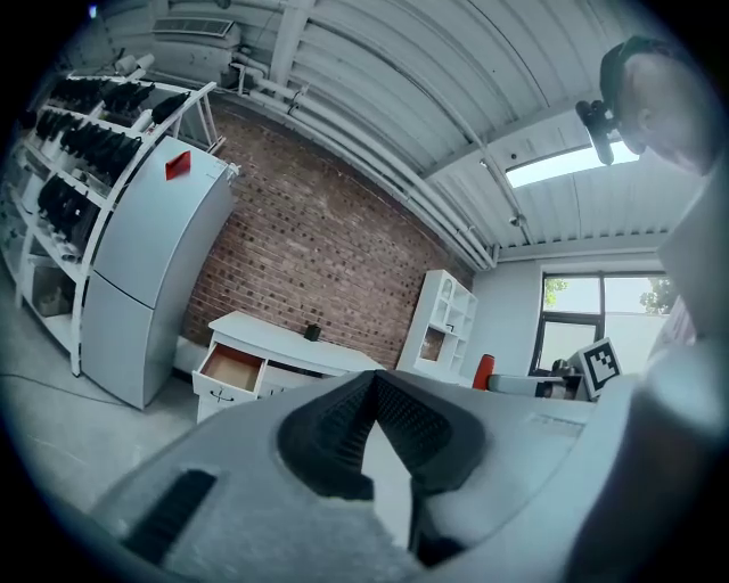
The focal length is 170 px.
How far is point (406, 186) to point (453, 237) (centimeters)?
Looks like 107.2 centimeters.
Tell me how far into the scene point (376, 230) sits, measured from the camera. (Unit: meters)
That's 1.835 meters.
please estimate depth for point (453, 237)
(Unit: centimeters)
About 227.5 centimeters.
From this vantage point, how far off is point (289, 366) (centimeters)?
Estimated at 129.4 centimeters.
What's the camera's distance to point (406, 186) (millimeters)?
Roughly 1695 millimeters from the viewpoint.
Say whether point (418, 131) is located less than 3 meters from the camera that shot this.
Yes.
